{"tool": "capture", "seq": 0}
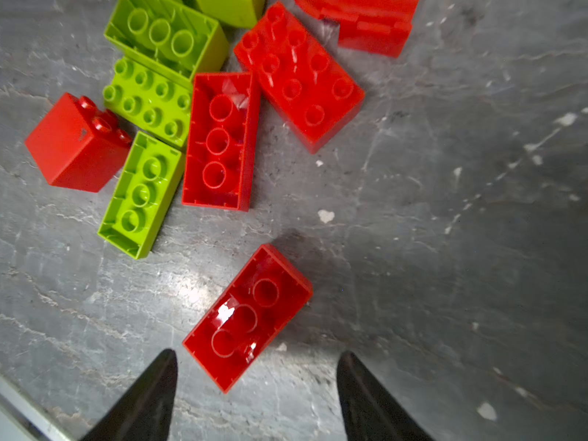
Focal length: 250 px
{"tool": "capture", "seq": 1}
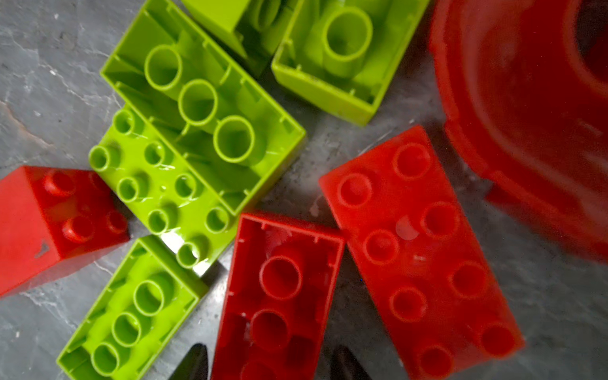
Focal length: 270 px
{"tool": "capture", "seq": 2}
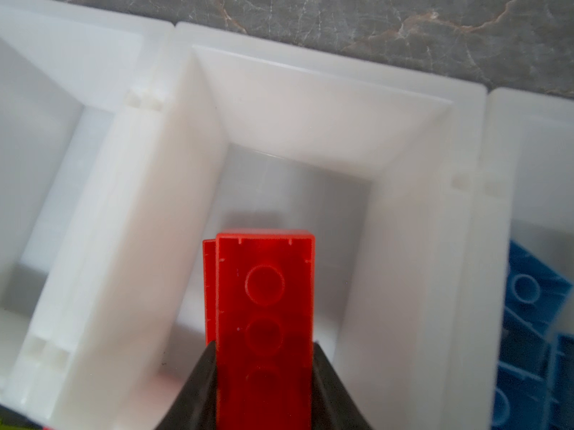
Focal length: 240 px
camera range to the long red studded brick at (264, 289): 73 mm
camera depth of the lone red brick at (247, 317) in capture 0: 119 mm
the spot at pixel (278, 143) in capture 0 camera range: 142 mm
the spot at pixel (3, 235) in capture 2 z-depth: 137 mm
